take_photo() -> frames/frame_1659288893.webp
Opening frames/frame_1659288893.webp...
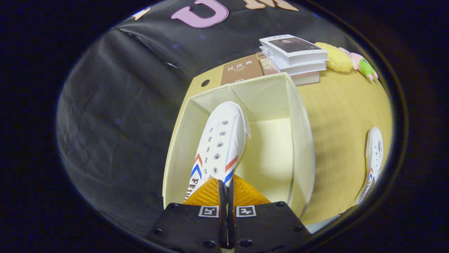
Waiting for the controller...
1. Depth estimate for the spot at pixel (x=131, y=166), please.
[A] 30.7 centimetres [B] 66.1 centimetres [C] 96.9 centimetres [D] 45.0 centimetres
[D] 45.0 centimetres
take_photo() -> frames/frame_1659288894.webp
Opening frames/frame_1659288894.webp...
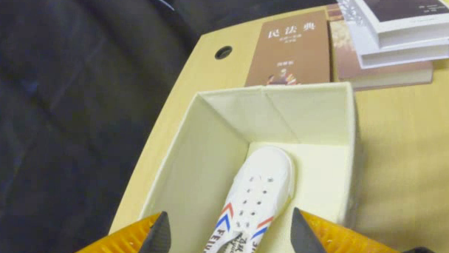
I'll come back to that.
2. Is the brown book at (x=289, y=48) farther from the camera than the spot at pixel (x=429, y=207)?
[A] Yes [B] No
[A] Yes
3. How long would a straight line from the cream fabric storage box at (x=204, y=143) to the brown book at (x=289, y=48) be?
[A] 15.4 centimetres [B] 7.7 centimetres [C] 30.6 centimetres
[C] 30.6 centimetres
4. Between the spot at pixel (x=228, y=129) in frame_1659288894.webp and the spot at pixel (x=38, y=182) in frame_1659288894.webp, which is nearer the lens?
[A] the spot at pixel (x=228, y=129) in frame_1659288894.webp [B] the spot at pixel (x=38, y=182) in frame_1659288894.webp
[A] the spot at pixel (x=228, y=129) in frame_1659288894.webp
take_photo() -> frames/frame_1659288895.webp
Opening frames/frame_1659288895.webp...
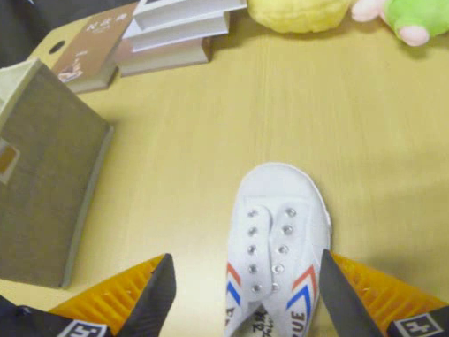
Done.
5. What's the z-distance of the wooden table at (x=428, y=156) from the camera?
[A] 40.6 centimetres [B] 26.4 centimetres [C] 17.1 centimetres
[B] 26.4 centimetres
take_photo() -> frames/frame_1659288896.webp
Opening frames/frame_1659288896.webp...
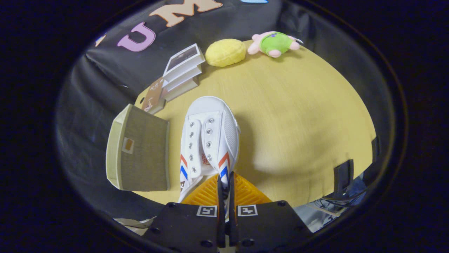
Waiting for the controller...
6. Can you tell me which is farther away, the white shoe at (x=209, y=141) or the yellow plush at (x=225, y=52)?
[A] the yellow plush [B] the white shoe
[A] the yellow plush
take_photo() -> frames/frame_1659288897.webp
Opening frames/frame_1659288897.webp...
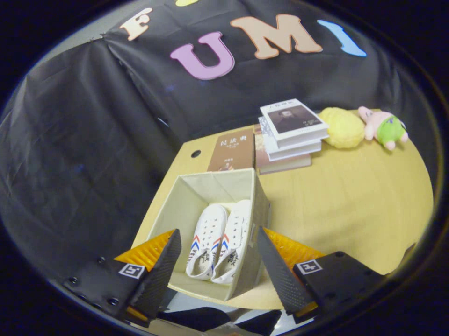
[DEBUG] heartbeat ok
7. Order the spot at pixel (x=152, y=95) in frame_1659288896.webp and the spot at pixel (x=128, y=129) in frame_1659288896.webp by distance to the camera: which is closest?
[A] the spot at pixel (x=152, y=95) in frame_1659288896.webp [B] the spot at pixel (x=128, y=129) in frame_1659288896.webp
[B] the spot at pixel (x=128, y=129) in frame_1659288896.webp
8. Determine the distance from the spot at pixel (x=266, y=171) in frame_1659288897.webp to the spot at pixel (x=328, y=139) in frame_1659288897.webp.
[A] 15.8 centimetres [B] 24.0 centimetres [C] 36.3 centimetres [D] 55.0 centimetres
[B] 24.0 centimetres
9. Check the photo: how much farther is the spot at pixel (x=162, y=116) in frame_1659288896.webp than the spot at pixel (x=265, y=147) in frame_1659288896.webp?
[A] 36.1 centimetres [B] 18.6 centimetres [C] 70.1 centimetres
[B] 18.6 centimetres
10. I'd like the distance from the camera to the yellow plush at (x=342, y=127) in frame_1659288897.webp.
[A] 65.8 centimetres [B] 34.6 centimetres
[B] 34.6 centimetres
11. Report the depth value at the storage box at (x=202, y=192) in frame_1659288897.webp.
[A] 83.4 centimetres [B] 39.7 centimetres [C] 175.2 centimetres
[B] 39.7 centimetres
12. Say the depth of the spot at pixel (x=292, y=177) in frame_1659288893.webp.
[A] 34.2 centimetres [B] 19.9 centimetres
[B] 19.9 centimetres
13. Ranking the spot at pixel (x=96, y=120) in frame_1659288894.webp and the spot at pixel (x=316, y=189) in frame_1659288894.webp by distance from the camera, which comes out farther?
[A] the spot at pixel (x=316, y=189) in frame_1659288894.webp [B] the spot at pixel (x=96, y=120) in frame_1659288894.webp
[B] the spot at pixel (x=96, y=120) in frame_1659288894.webp
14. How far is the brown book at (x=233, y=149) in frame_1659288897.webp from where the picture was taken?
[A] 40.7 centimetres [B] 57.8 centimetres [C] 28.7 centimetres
[B] 57.8 centimetres
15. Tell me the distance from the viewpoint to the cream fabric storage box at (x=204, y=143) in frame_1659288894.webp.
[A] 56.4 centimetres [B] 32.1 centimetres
[B] 32.1 centimetres
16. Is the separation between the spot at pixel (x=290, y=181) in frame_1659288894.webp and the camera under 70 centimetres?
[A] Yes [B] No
[A] Yes
